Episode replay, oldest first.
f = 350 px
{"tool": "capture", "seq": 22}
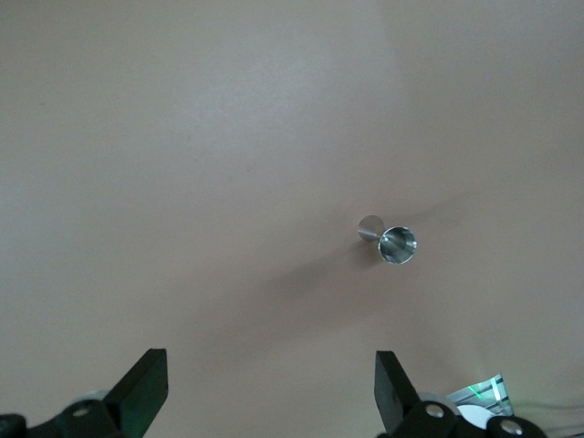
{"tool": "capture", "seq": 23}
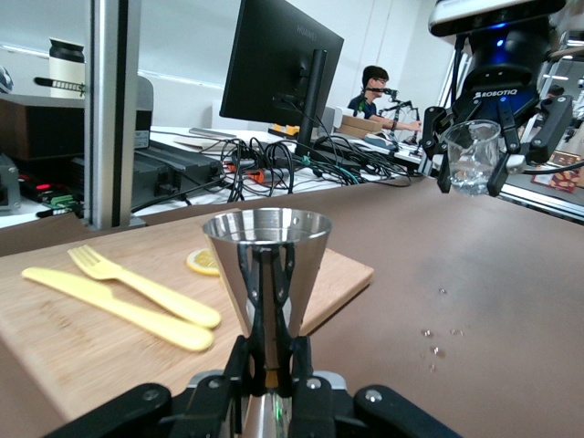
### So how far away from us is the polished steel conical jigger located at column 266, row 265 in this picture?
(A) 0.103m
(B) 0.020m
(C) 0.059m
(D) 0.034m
A

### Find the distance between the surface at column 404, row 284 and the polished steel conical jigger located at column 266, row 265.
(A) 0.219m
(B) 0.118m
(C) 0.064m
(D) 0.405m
D

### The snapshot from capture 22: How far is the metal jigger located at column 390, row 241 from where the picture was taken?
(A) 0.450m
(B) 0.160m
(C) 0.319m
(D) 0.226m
A

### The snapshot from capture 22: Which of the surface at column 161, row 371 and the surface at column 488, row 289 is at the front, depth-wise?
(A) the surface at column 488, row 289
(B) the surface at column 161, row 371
B

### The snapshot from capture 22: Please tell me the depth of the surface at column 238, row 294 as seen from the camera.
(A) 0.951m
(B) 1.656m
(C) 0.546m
C

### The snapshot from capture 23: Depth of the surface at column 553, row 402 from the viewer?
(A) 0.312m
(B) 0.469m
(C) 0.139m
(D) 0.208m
A

